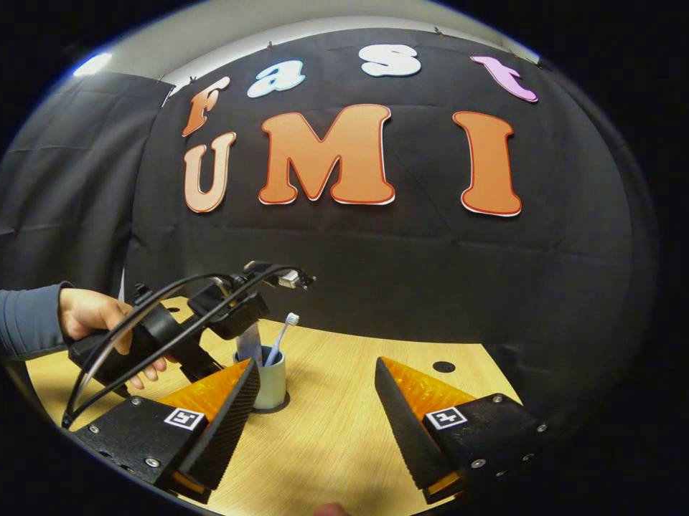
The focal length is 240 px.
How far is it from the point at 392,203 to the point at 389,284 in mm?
206

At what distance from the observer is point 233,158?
59.4 cm

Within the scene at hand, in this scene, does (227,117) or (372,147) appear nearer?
(372,147)

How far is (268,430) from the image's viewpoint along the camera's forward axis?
20.8cm

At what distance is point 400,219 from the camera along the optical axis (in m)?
0.488

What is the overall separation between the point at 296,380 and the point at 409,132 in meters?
0.632

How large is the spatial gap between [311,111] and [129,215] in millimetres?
955

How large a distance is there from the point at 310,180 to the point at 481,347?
0.637 m

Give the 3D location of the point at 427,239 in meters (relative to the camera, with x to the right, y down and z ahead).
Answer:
(0.182, -0.048, 0.478)

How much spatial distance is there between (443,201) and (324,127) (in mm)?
357

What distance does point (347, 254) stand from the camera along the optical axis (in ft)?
1.754

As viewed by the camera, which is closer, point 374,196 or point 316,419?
point 316,419

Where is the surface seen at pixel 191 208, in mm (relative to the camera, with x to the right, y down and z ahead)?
(-538, -208, 670)

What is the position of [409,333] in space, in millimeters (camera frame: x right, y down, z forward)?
(163, 207, 518)

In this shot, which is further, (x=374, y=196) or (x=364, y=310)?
(x=364, y=310)

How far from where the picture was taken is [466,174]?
0.428m

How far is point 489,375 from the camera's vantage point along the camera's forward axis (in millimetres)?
335

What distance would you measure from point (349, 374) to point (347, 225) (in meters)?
0.362

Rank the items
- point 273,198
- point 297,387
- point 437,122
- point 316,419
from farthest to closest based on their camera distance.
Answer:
point 273,198
point 437,122
point 297,387
point 316,419

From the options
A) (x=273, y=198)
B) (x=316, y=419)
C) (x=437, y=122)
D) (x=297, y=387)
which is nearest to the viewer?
(x=316, y=419)

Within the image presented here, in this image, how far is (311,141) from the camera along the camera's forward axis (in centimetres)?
51.0

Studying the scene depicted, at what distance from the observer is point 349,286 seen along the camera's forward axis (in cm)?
54.4

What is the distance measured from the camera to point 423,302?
50.0 cm
